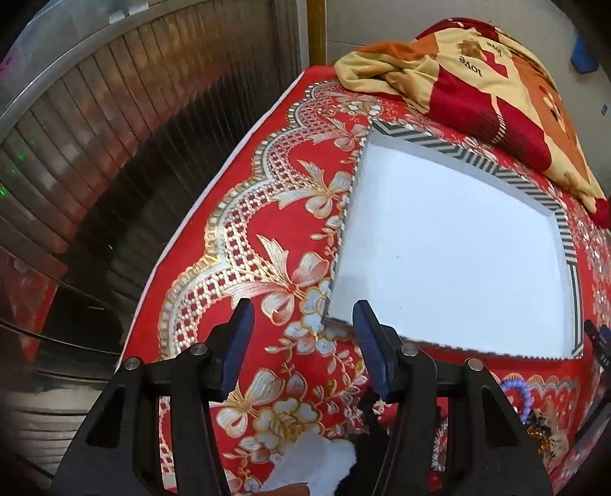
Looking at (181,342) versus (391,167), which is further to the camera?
(391,167)

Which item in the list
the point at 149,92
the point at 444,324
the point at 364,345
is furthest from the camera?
the point at 149,92

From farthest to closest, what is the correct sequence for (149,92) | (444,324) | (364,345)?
1. (149,92)
2. (444,324)
3. (364,345)

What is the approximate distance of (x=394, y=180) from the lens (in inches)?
9.17

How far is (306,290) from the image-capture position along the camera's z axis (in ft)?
0.61

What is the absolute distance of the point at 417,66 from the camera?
27.7 cm

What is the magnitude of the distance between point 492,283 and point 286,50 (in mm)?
648

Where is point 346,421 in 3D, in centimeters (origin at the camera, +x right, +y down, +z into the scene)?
(3.3, 12.7, 13.9)

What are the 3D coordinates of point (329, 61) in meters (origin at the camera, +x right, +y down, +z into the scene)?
(0.089, -0.613, 0.583)

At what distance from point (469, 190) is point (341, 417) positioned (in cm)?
27.6

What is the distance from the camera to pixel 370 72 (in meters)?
0.31

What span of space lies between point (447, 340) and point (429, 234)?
0.10 meters

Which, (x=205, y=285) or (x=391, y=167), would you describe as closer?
(x=205, y=285)

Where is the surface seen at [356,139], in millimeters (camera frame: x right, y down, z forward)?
(68, -140, 269)

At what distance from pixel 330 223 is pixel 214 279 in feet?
0.38

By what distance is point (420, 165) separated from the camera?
9.59 inches

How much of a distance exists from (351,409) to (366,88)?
436 mm

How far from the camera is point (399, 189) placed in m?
0.23

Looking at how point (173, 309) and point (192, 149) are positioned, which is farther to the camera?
point (192, 149)

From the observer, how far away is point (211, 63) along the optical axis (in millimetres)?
273

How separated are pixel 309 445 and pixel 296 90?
0.47m

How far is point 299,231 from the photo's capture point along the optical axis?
0.21 metres

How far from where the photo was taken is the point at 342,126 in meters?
0.28
